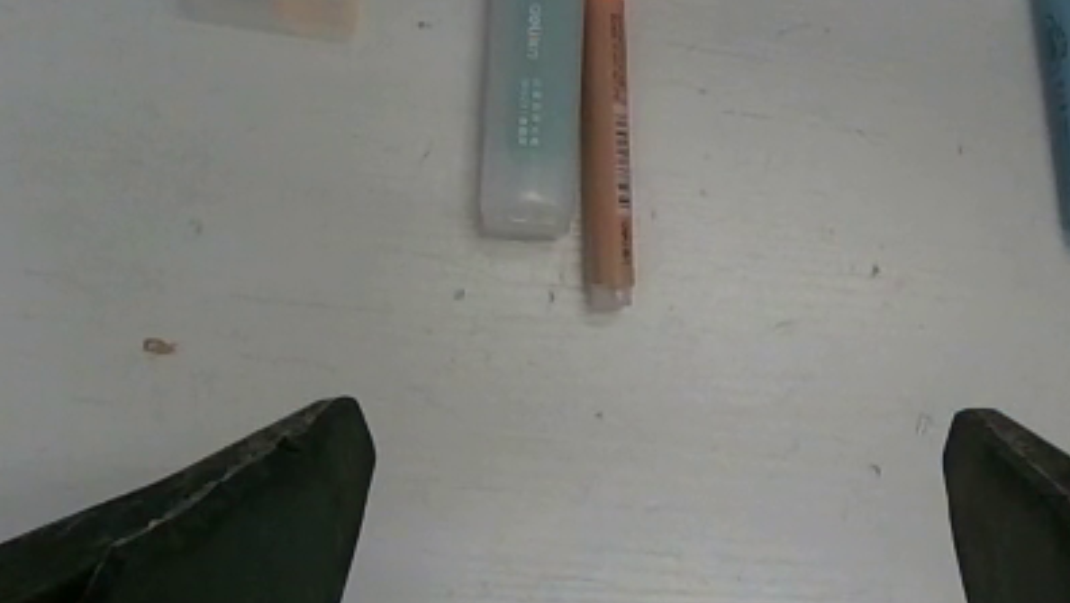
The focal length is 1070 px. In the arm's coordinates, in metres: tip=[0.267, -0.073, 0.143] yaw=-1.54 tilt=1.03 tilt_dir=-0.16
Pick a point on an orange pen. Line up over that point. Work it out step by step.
Orange pen: pixel (606, 9)
Going straight down, the gripper lands at: (519, 432)
Gap right in the picture ≈ 0.017 m
Gap up in the picture ≈ 0.110 m
Picture right, in the arm's axes = (cos(yaw), sin(yaw)) = (cos(-1.54), sin(-1.54)) = (0.031, -1.000)
Picture up, in the arm's axes = (-sin(yaw), cos(yaw)) = (1.000, 0.031)
Move = gap right × picture right + gap up × picture up = 0.017 × (0.031, -1.000) + 0.110 × (1.000, 0.031) = (0.111, -0.014) m
Target = tip + move = (0.267, -0.073) + (0.111, -0.014) = (0.378, -0.087) m
Length of the move = √(0.111² + (-0.014)²) = 0.112 m
Already lined up (within 0.02 m)? 0.112 ≥ 0.02, so no
